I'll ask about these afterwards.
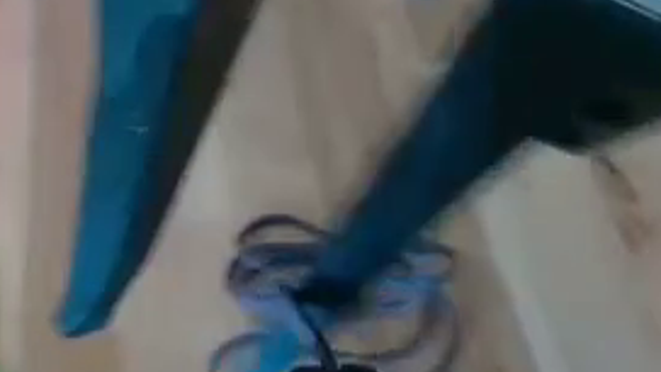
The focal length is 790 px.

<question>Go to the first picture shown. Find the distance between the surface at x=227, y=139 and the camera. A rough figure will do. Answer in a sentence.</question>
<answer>The distance between the lens and the surface at x=227, y=139 is 0.31m.</answer>
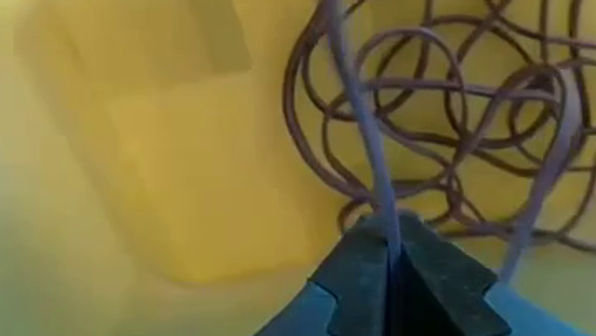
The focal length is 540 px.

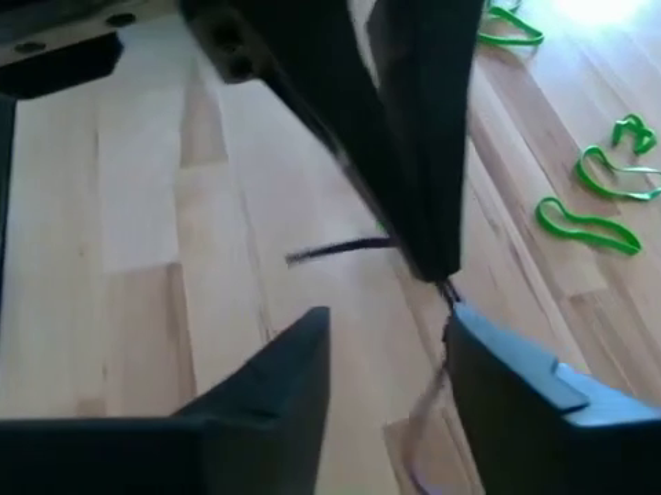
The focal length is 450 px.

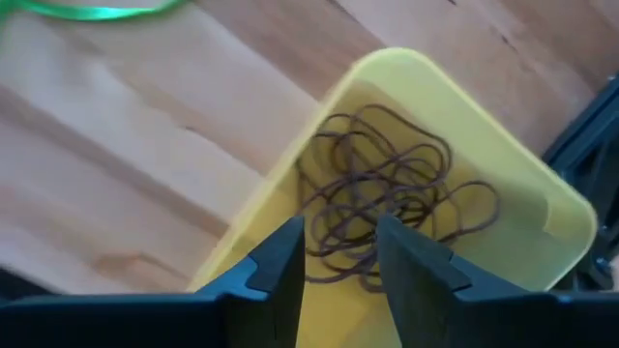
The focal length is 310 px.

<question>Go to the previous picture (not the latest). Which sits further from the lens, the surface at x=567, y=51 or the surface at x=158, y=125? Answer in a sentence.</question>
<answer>When the surface at x=158, y=125 and the surface at x=567, y=51 are compared by camera distance, the farther is the surface at x=567, y=51.</answer>
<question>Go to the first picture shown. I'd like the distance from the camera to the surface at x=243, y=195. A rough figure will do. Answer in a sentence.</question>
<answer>The depth at the surface at x=243, y=195 is 0.30m.</answer>
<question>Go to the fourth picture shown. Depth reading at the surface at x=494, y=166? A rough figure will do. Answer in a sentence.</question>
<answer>Relative to the camera, the surface at x=494, y=166 sits at a depth of 0.17m.</answer>
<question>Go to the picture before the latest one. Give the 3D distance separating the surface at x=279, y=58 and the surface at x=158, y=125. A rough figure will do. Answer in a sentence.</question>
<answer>The direct distance between the surface at x=279, y=58 and the surface at x=158, y=125 works out to 0.26m.</answer>
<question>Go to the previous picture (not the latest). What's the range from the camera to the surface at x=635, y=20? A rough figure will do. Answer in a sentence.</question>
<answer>The surface at x=635, y=20 appears at a camera distance of 0.44m.</answer>
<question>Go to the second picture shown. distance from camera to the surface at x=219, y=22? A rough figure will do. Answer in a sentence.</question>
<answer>The depth at the surface at x=219, y=22 is 0.14m.</answer>
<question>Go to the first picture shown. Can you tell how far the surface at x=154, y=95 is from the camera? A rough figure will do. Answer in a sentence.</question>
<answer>The distance from the camera to the surface at x=154, y=95 comes out to 0.11m.</answer>
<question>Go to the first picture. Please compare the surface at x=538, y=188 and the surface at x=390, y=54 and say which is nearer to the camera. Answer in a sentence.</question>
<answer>In the comparison between the surface at x=538, y=188 and the surface at x=390, y=54, the closer to the camera is the surface at x=538, y=188.</answer>
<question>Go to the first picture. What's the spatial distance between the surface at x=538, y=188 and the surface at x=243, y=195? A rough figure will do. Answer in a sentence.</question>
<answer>The surface at x=538, y=188 and the surface at x=243, y=195 sit about 0.11m from each other.</answer>
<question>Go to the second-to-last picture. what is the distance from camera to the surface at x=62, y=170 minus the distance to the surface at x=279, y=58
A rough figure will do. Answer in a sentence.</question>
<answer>The surface at x=62, y=170 is farther from the camera than the surface at x=279, y=58 by 0.21m.</answer>
